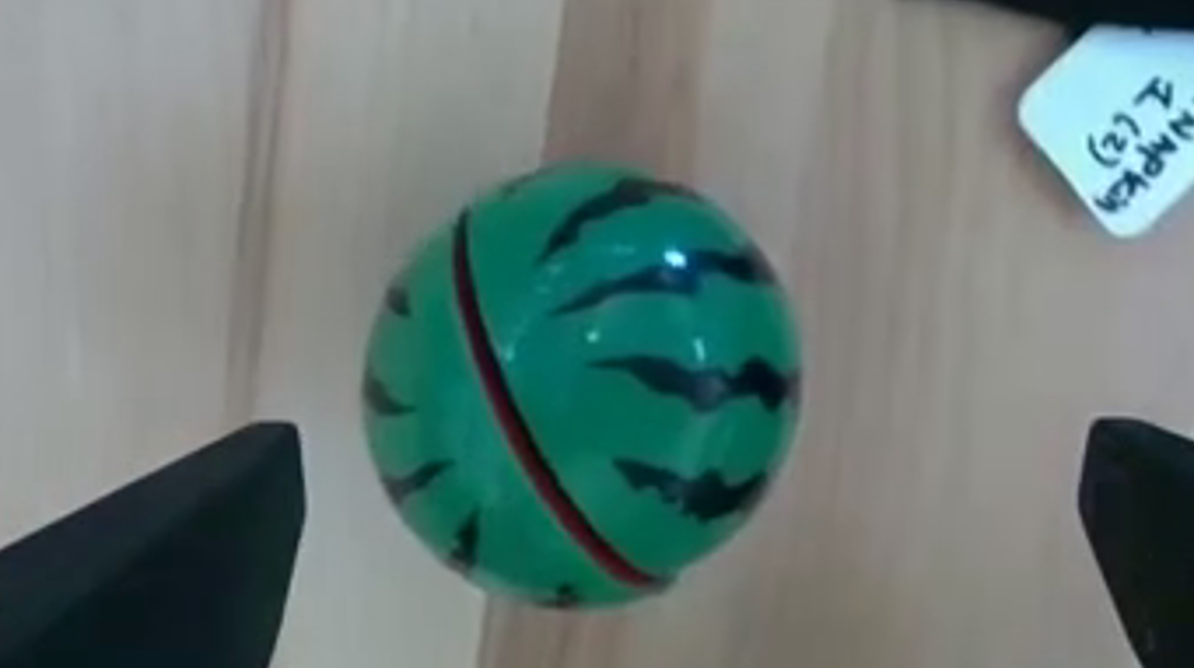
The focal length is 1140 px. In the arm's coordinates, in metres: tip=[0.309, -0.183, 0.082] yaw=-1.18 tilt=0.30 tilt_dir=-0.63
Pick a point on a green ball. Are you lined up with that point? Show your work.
Green ball: at (579, 347)
Where the gripper would land: (627, 402)
Error right in the image ≈ -0.006 m
Error up in the image ≈ 0.007 m
Image right, in the arm's axes = (cos(yaw), sin(yaw)) = (cos(-1.18), sin(-1.18)) = (0.381, -0.925)
Image up, in the arm's axes = (-sin(yaw), cos(yaw)) = (0.925, 0.381)
Move = error right × image right + error up × image up = -0.006 × (0.381, -0.925) + 0.007 × (0.925, 0.381) = (0.004, 0.008) m
Goal = tip + move = (0.309, -0.183) + (0.004, 0.008) = (0.313, -0.175) m
Length of the move = √(0.004² + 0.008²) = 0.009 m
Lined up (within 0.02 m)? 0.009 < 0.02, so yes
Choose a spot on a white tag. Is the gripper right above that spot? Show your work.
White tag: at (1146, 96)
Where the gripper would land: (627, 402)
Error right in the image ≈ 0.110 m
Error up in the image ≈ 0.035 m
Image right, in the arm's axes = (cos(yaw), sin(yaw)) = (cos(-1.18), sin(-1.18)) = (0.381, -0.925)
Image up, in the arm's axes = (-sin(yaw), cos(yaw)) = (0.925, 0.381)
Move = error right × image right + error up × image up = 0.110 × (0.381, -0.925) + 0.035 × (0.925, 0.381) = (0.074, -0.088) m
Goal = tip + move = (0.309, -0.183) + (0.074, -0.088) = (0.383, -0.271) m
Length of the move = √(0.074² + (-0.088)²) = 0.115 m
Lined up (within 0.02 m)? 0.115 ≥ 0.02, so no
